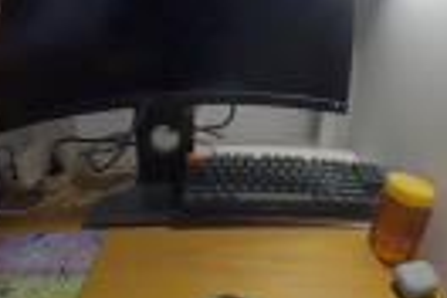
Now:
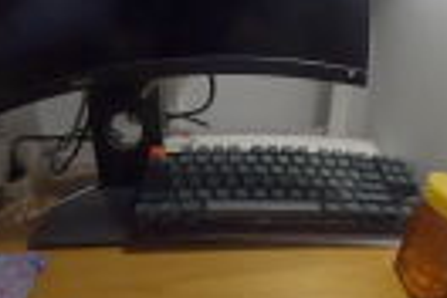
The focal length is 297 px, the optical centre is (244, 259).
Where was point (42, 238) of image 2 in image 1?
[96, 220]
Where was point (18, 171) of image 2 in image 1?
[58, 167]
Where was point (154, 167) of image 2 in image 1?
[191, 167]
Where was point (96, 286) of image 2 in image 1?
[153, 251]
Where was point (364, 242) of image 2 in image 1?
[345, 224]
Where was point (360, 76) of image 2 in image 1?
[342, 107]
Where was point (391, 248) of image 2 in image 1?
[364, 228]
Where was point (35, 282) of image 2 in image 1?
[99, 250]
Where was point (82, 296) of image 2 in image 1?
[144, 258]
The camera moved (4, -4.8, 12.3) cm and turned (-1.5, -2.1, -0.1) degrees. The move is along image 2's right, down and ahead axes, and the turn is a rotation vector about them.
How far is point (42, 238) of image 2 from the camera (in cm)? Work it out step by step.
Match in image 1: (96, 220)
Lens distortion: too large to triangulate
Depth by eye ~ 31.3 cm
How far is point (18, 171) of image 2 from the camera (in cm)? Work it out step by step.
Match in image 1: (58, 167)
Lens distortion: too large to triangulate
Depth by eye ~ 41.9 cm
